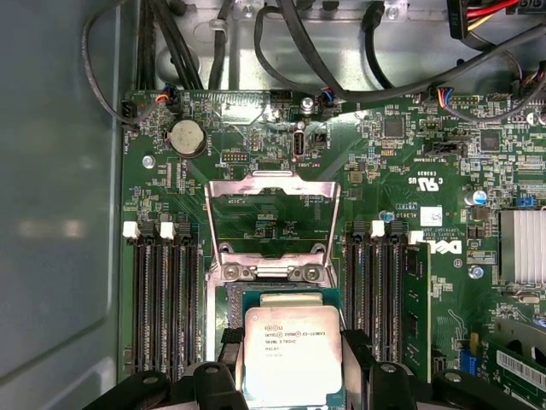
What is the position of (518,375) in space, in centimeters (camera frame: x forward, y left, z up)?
(15.5, -11.4, -7.7)

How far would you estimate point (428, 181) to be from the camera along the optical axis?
200 millimetres

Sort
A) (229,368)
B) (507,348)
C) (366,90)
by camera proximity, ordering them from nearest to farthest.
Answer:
(229,368), (507,348), (366,90)

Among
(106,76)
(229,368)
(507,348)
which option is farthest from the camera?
(106,76)

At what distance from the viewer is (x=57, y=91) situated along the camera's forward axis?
0.483 feet

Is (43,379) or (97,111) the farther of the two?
(97,111)

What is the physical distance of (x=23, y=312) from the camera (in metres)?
0.127

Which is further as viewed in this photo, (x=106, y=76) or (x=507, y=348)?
(x=106, y=76)

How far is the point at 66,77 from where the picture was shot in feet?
0.500

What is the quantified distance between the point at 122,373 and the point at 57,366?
0.187 feet

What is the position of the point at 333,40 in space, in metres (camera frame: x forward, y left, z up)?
(0.217, -0.039, 0.109)

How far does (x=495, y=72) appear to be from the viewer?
216mm

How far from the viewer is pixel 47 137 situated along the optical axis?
0.461ft

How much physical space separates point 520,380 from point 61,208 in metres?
0.223

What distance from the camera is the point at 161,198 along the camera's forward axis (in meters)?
0.201

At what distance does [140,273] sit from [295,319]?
0.332 ft

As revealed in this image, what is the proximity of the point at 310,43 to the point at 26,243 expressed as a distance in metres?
0.143

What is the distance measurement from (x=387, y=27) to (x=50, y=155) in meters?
0.208

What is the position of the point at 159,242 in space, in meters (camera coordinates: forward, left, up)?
(0.195, 0.065, -0.019)

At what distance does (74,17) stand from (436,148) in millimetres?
198

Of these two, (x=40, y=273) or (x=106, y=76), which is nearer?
(x=40, y=273)

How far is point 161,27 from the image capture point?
21.2 centimetres

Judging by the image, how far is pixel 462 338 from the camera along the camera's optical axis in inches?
7.76
